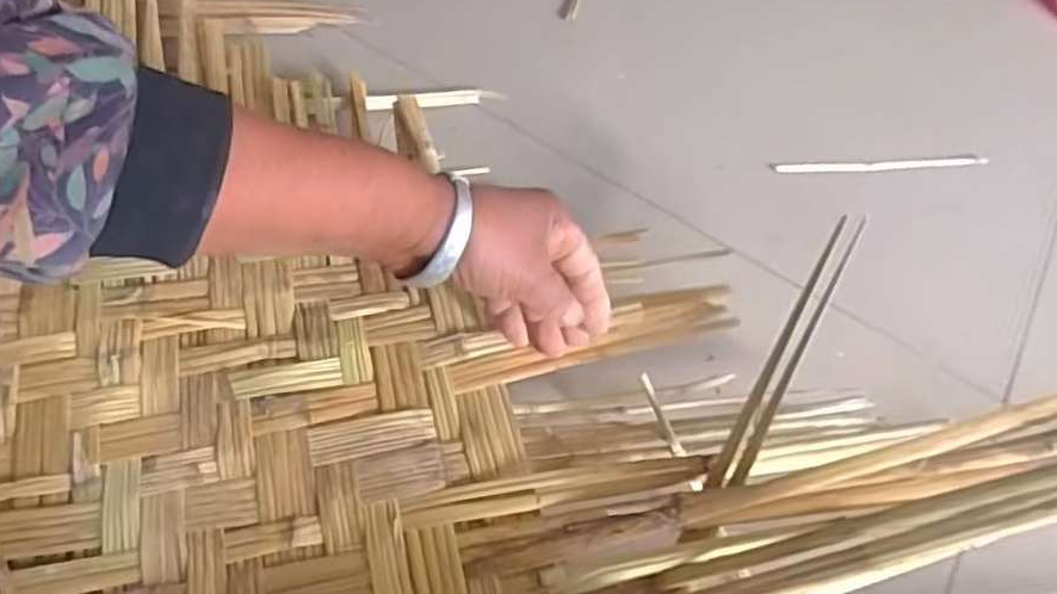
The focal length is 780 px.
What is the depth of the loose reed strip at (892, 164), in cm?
62.4
